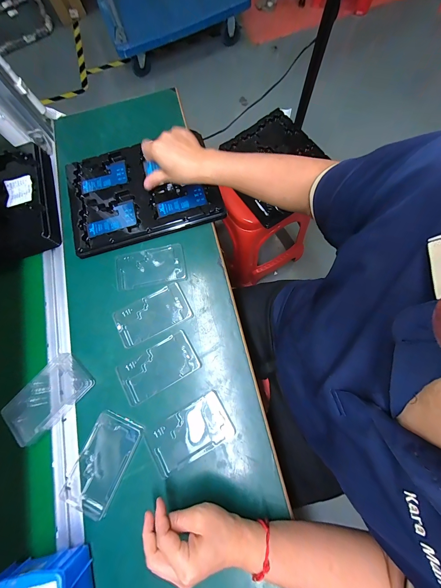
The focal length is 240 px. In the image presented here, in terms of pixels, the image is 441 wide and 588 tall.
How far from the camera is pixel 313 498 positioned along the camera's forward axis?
49.9cm

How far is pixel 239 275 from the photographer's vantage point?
111.6 cm

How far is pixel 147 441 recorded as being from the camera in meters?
0.37

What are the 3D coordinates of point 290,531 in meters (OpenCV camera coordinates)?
(0.090, 0.305, 0.309)

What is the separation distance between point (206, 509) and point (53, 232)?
20.37 inches

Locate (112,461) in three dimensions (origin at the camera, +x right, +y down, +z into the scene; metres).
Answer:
(-0.164, 0.253, 0.366)

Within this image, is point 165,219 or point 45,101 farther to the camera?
point 45,101

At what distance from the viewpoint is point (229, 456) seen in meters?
0.36

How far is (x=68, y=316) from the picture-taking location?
0.44 metres

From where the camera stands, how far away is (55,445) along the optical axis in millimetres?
389

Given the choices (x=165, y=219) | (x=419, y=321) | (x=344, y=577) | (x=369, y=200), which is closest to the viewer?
(x=419, y=321)

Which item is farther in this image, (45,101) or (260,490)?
(45,101)

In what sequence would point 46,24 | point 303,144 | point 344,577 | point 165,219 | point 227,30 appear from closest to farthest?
1. point 344,577
2. point 165,219
3. point 303,144
4. point 227,30
5. point 46,24

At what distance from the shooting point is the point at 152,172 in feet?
1.43

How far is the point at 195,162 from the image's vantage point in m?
0.39

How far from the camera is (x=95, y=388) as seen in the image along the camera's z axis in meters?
0.40

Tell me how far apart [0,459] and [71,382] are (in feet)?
1.03

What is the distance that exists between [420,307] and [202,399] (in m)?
0.32

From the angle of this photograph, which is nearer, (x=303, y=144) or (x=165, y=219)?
(x=165, y=219)

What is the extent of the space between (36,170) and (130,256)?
0.867ft

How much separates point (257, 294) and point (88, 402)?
0.40 m

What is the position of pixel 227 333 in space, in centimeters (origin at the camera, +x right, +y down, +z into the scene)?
(1.2, 6.8, 41.4)

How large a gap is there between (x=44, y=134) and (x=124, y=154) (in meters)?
0.19
